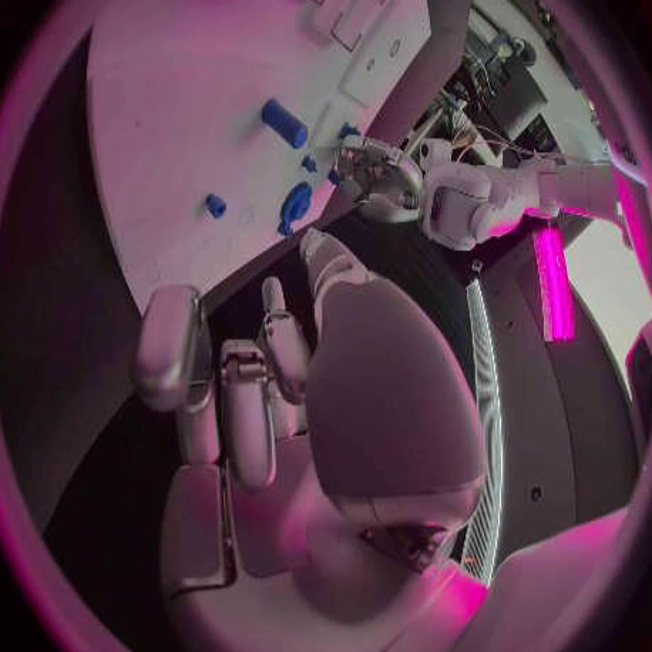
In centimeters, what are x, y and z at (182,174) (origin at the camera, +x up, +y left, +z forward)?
(7.7, 9.1, 8.8)

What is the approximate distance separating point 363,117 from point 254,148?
0.21 m

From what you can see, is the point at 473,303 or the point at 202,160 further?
the point at 473,303

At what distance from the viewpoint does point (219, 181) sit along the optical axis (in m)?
0.12

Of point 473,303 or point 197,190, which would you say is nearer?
point 197,190

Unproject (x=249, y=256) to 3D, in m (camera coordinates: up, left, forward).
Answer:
(0.085, 0.117, 0.274)

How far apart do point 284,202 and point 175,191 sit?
0.587 ft

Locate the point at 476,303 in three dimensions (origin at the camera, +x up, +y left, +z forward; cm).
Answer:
(22.5, -199.6, 210.2)

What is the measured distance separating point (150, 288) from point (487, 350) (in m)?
2.35

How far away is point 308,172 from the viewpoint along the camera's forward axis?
0.805 ft

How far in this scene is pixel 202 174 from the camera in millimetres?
102

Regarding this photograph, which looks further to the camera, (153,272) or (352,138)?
(352,138)

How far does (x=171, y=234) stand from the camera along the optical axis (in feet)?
0.37

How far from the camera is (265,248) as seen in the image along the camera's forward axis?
0.976 ft

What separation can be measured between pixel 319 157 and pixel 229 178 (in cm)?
15.9

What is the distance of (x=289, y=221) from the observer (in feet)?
0.92

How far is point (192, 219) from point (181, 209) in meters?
0.02

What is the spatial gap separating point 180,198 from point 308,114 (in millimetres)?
145

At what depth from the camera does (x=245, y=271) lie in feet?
1.02

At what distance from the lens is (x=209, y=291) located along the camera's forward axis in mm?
246

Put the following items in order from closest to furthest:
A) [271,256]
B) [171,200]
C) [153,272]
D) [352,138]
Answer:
[171,200] → [153,272] → [352,138] → [271,256]

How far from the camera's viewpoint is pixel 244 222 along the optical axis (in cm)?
20.2

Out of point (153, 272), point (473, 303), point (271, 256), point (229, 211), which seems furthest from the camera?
point (473, 303)
